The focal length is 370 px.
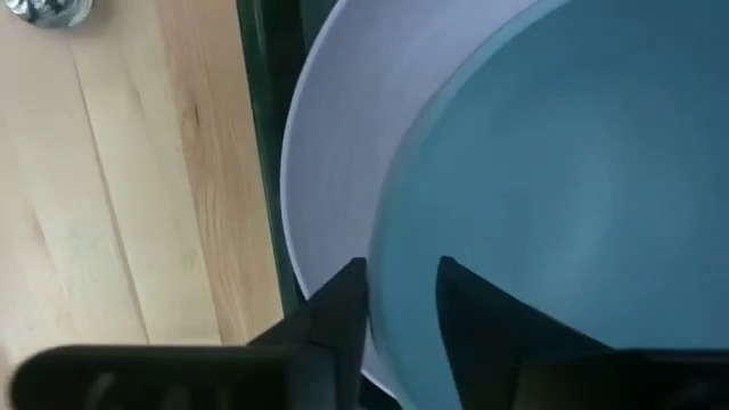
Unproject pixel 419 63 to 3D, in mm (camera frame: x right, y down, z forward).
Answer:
(23, -62, 159)

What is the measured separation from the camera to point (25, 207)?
191 mm

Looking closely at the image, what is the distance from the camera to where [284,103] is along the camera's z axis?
6.23 inches

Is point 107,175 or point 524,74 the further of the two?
point 107,175

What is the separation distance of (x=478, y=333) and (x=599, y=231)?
0.431 feet

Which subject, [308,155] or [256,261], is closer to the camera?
[308,155]

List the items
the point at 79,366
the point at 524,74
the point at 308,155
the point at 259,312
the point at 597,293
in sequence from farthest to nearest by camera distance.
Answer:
the point at 259,312, the point at 597,293, the point at 308,155, the point at 524,74, the point at 79,366

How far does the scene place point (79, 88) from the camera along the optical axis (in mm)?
173

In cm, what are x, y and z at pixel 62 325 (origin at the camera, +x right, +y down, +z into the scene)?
(-17.5, 6.8, 21.2)

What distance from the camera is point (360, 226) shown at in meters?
0.172

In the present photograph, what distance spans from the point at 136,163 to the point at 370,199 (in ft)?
0.388

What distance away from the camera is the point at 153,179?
0.606ft

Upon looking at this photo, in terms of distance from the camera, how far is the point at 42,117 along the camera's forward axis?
0.178 meters

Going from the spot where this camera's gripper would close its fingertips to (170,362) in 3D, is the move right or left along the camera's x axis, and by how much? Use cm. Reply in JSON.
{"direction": "left", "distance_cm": 2.9}

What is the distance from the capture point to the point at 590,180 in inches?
6.46

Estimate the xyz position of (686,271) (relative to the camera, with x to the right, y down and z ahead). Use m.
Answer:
(0.150, 0.030, 0.172)

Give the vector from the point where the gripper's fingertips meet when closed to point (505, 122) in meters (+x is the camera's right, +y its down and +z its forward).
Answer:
(0.043, -0.051, 0.033)

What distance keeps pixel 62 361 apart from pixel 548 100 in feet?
0.511

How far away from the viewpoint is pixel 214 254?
0.642 ft

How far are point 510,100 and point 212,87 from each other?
13.0cm

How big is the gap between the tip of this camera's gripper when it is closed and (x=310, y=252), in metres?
0.062

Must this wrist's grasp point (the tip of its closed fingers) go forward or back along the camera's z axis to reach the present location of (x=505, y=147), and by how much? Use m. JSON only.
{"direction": "forward", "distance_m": 0.040}

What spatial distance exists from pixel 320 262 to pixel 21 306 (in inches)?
7.28

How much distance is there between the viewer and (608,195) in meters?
0.167

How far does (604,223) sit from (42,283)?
29.5 centimetres

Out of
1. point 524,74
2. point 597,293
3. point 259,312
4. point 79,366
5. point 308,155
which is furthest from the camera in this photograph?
point 259,312

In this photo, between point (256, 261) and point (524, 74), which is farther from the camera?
point (256, 261)
